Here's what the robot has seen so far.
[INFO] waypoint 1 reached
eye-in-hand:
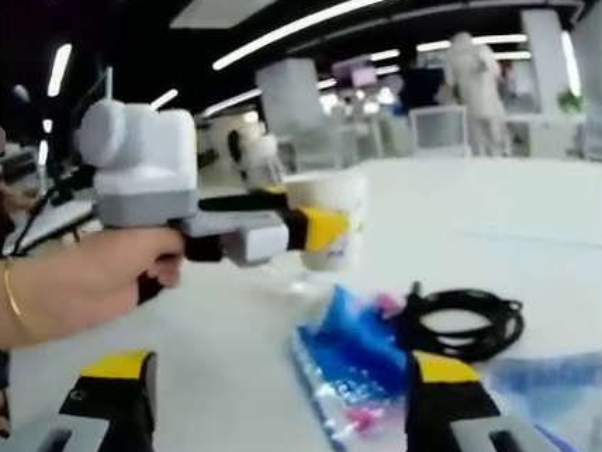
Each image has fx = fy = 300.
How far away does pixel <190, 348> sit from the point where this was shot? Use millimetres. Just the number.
269

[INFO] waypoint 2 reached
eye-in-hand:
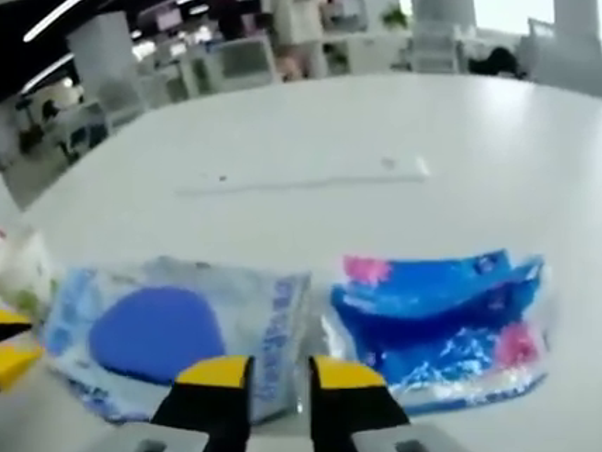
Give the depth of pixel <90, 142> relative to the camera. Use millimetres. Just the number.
2763

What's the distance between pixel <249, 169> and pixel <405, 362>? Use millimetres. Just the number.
295

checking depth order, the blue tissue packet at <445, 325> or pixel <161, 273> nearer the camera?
blue tissue packet at <445, 325>

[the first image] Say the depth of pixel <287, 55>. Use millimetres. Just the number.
4971

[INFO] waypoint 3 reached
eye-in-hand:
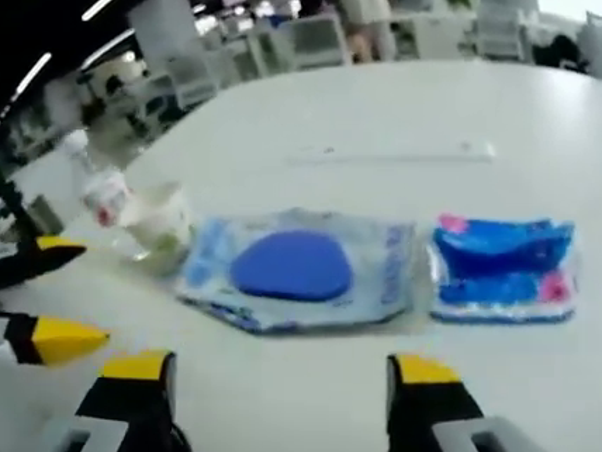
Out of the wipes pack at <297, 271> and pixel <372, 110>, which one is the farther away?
pixel <372, 110>

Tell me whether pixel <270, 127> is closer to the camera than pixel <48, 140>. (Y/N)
Y

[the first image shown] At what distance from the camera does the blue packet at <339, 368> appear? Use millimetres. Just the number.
209

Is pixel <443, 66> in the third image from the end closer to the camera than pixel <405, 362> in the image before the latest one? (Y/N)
N

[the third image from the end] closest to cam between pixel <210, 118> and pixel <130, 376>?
pixel <130, 376>

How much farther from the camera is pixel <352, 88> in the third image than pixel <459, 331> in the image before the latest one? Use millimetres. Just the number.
502

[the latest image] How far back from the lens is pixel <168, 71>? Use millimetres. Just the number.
2437

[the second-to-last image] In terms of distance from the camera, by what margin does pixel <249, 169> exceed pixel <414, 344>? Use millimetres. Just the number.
222

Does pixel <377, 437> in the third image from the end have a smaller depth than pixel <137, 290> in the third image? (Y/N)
Y

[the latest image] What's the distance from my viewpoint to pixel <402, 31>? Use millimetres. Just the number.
2420

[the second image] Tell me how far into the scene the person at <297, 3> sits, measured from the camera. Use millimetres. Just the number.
1859

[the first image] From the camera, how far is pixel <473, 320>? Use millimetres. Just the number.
225

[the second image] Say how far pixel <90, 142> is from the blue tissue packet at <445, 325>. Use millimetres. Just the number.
3777

